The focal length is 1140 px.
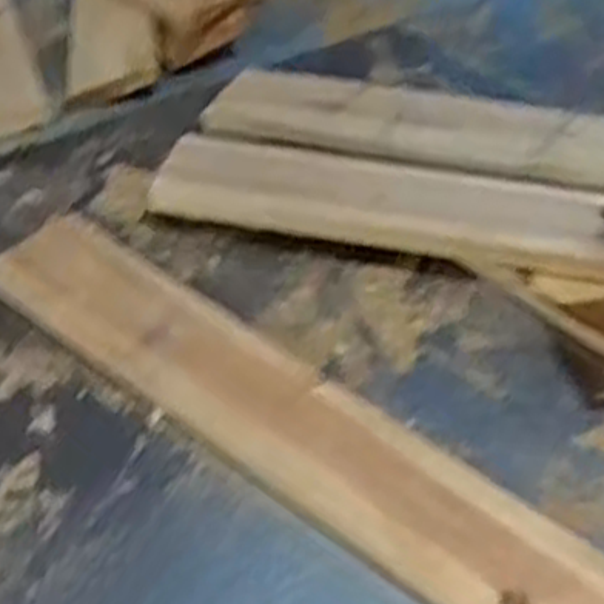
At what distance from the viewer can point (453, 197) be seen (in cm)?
89.3

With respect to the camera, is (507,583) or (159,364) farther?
(159,364)

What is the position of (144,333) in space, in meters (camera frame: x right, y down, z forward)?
(-0.110, 0.022, 0.810)

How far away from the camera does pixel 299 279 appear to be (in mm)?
897

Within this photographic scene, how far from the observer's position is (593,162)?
34.91 inches

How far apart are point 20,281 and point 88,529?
23.6 centimetres

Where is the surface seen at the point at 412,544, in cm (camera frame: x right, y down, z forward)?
(6.6, 14.4, 68.0)

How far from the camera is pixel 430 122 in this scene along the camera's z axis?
0.968 metres

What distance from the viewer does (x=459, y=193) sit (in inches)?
35.35

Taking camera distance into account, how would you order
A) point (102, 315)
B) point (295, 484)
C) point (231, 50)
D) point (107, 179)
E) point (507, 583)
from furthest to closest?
point (231, 50), point (107, 179), point (102, 315), point (295, 484), point (507, 583)

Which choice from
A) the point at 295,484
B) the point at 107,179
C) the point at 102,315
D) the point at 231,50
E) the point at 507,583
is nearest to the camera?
the point at 507,583

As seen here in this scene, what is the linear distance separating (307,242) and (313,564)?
0.290 metres

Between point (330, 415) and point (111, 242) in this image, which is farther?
point (111, 242)

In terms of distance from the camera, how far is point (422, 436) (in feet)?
2.423

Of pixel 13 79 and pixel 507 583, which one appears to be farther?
pixel 13 79

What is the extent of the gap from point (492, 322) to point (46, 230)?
35.8cm

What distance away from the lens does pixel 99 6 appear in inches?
44.85

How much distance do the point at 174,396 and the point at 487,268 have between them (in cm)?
25.2

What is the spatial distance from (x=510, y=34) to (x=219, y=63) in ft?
0.995

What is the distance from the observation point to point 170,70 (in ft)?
3.648

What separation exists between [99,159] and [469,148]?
33.7 cm

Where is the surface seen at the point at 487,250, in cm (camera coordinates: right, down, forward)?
(14.0, -3.9, 84.8)

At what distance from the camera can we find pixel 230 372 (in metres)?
0.785
